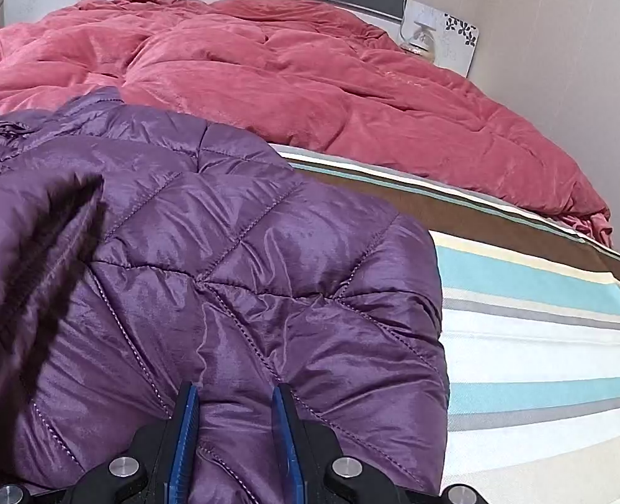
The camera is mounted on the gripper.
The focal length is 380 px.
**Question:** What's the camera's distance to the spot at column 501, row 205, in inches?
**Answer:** about 13.8 in

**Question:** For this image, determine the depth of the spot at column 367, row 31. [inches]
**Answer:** about 63.7 in

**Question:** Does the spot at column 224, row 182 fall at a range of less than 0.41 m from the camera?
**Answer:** yes

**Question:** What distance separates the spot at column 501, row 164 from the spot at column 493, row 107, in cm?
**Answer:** about 38.8 cm

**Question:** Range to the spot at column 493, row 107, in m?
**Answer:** about 0.869 m

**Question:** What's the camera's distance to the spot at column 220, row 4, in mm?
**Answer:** about 1507 mm

